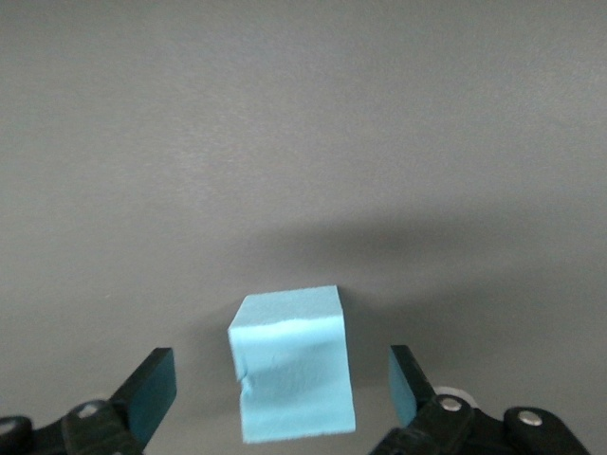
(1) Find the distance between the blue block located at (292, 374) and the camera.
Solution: Around 17.3cm.
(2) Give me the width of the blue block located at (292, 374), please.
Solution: Around 5.3cm.
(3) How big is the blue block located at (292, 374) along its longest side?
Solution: Around 8.1cm.
